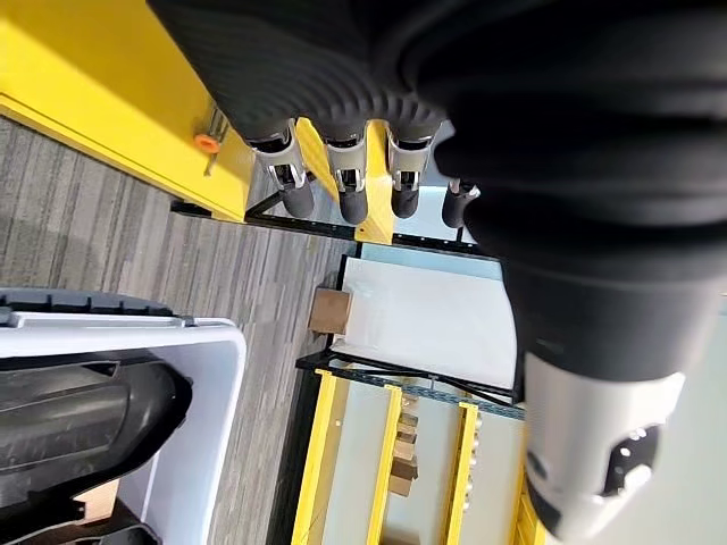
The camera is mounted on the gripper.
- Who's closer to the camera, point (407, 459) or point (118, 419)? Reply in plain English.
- Of point (407, 459) and point (118, 419), the shallower in depth is point (118, 419).
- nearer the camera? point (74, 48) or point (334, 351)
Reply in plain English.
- Between point (74, 48) and point (334, 351), the one that comes first in depth is point (74, 48).
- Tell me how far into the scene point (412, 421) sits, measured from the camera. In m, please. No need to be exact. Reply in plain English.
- The scene depth at point (412, 421) is 1.7 m.
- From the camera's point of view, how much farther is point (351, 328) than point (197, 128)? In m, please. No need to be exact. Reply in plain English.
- The front-to-back separation from point (197, 128) back to point (351, 328) is 1.3 m.
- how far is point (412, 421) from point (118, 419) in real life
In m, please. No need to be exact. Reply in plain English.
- The distance from point (118, 419) to point (412, 421) is 1.5 m.
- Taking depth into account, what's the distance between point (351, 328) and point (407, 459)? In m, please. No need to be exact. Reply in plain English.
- Point (351, 328) and point (407, 459) sit about 0.7 m from each other.
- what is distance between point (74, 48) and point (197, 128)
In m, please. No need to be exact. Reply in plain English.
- Measured in 3D, the distance from point (74, 48) to point (197, 128) is 0.2 m.
